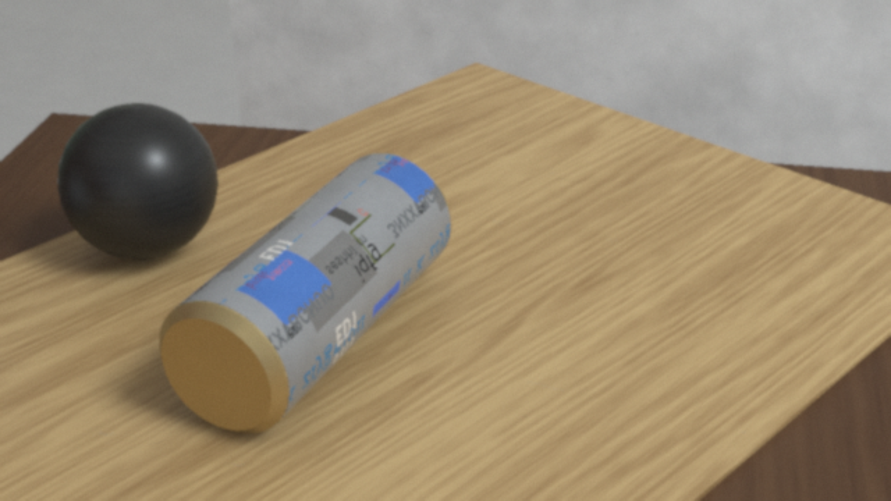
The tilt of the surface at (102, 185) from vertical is 25°.
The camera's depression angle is 30°.
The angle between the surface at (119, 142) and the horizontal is 35°.
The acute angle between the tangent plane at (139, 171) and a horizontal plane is 57°.
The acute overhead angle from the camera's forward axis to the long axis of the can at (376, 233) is 27°.
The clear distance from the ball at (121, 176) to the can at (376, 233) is 5 cm.
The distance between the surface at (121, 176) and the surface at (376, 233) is 11 cm.
